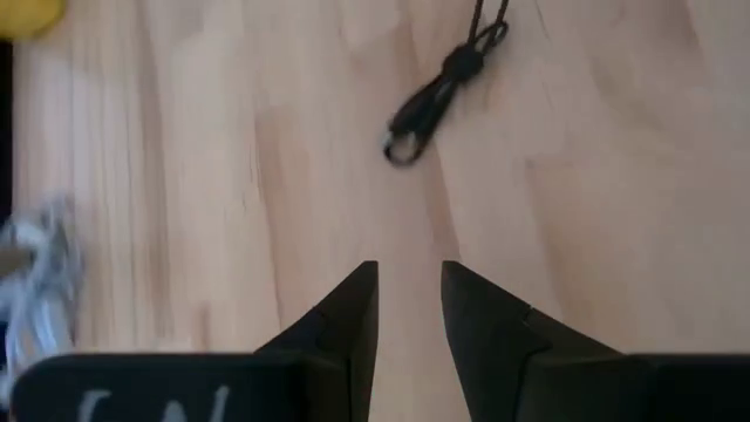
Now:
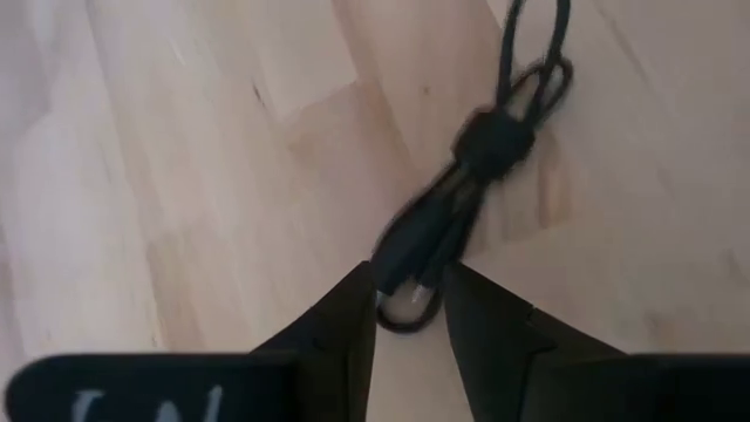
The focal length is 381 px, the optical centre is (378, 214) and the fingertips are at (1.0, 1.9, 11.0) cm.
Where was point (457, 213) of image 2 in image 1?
[438, 101]
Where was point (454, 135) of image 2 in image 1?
[443, 58]
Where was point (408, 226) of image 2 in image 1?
[411, 106]
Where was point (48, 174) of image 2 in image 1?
[197, 70]
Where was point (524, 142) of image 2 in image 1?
[478, 63]
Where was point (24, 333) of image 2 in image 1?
[167, 172]
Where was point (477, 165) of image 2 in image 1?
[452, 75]
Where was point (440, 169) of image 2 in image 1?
[434, 76]
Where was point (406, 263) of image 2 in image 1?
[407, 124]
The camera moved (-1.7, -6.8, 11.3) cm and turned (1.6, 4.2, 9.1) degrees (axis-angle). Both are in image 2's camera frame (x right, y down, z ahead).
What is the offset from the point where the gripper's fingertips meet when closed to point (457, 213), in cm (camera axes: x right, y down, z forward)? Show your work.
Same point in image 1: (438, 101)
Lens distortion: small
Corrected for the turn = (438, 101) rotated by (-1.6, -4.2, -9.1) degrees = (392, 107)
Disparity in y = 107 - 213 = -106 px
Pixels from centre = 107 - 214 = -107 px
Depth = (focal length · move down - pixels from centre · move ahead) / disparity = (381 · (-6.8) - (-107) · 11.3) / (-106) = (-2590.8 - (-1209.1)) / (-106) = -1381.7 / (-106) = 13.0 cm
Right of the camera = (x - centre x) · depth / focal length = (457 - 378) · 13.0 / 381 = 2.7 cm
Down from the camera = (y - centre y) · depth / focal length = (213 - 214) · 13.0 / 381 = 0.0 cm
From the fingertips = (right, down, depth) - fingertips = (2.7, 0.0, 13.0) - (1.0, 1.9, 11.0) = (1.7, -1.9, 2.0) cm
If I closed now, would that point be between the fingertips? no
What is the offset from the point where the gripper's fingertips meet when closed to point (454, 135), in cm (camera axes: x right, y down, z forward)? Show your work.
Same point in image 1: (443, 58)
Lens distortion: small
Corrected for the turn = (443, 58) rotated by (-1.6, -4.2, -9.1) degrees = (390, 65)
Disparity in y = 65 - 135 = -70 px
Pixels from centre = 65 - 214 = -149 px
Depth = (focal length · move down - pixels from centre · move ahead) / disparity = (381 · (-6.8) - (-149) · 11.3) / (-70) = (-2590.8 - (-1683.7)) / (-70) = -907.1 / (-70) = 13.0 cm
Right of the camera = (x - centre x) · depth / focal length = (454 - 378) · 13.0 / 381 = 2.6 cm
Down from the camera = (y - centre y) · depth / focal length = (135 - 214) · 13.0 / 381 = -2.7 cm
From the fingertips = (right, down, depth) - fingertips = (2.6, -2.7, 13.0) - (1.0, 1.9, 11.0) = (1.6, -4.6, 2.0) cm
If I closed now, would that point be between the fingertips? no
